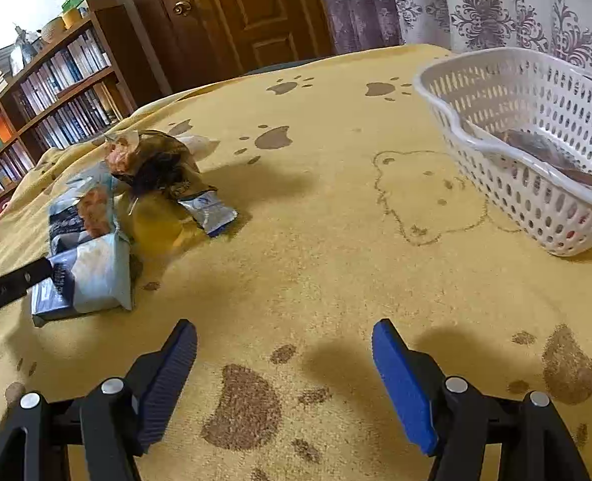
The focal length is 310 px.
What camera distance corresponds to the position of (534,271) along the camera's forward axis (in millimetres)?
135

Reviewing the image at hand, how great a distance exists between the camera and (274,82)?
40.0 cm

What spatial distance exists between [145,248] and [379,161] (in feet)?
0.628

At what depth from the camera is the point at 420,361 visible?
0.086 m

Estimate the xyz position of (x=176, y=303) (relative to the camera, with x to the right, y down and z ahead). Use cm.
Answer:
(-7.5, 4.0, 18.0)

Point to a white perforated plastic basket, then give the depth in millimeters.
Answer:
(530, 197), 113 millimeters

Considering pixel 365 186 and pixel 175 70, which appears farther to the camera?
pixel 175 70

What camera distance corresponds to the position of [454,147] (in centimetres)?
16.2

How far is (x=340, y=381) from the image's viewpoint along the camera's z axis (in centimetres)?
12.9

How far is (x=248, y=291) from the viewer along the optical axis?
174 mm

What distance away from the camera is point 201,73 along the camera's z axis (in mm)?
1210

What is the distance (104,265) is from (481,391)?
9.39 inches

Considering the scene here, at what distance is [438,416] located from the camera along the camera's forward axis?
0.065 m

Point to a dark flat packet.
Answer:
[541,152]

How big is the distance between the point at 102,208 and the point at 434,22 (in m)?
0.689

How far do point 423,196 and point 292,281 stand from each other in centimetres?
10.4

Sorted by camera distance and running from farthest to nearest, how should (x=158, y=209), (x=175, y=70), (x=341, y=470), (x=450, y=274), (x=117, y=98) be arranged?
(x=175, y=70)
(x=117, y=98)
(x=158, y=209)
(x=450, y=274)
(x=341, y=470)

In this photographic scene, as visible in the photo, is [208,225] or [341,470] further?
[208,225]

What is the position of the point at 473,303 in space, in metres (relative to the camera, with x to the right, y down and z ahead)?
(0.091, 0.032, 0.136)
